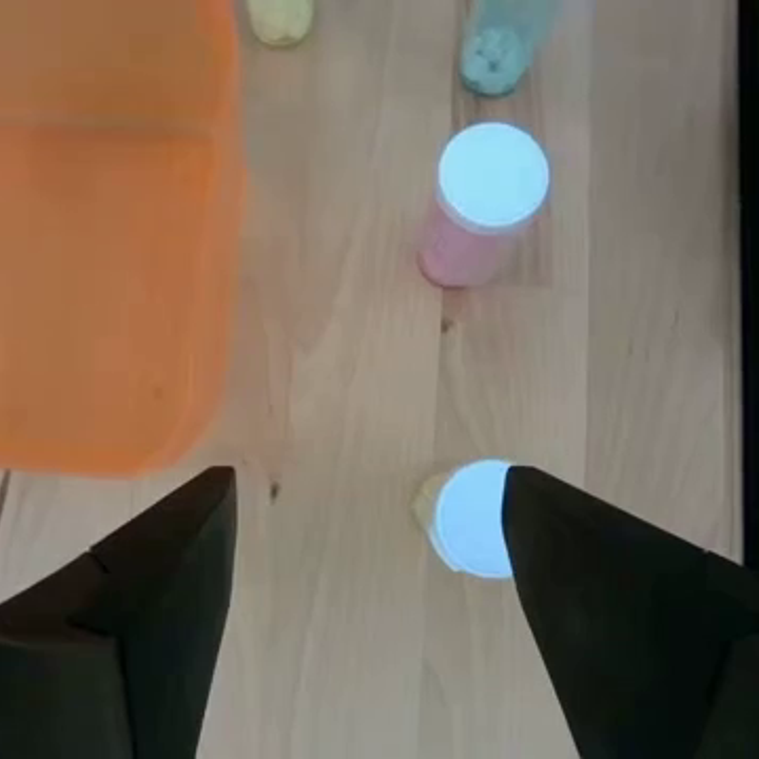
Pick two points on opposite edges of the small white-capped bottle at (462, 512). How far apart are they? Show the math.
Actual span ≈ 2.4 cm
Opposite edges: (462, 464), (462, 572)
Apparent span = 572 − 464 = 108 px
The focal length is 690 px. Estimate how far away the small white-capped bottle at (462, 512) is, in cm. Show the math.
Depth = focal length × actual span ÷ apparent span = 690 × 2.4 ÷ 108 = 15.3 cm
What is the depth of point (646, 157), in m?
0.228
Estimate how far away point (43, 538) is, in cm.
21.9
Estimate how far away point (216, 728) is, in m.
0.209
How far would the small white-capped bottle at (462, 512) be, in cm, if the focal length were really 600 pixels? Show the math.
Depth = focal length × actual span ÷ apparent span = 600 × 2.4 ÷ 108 = 13.3 cm
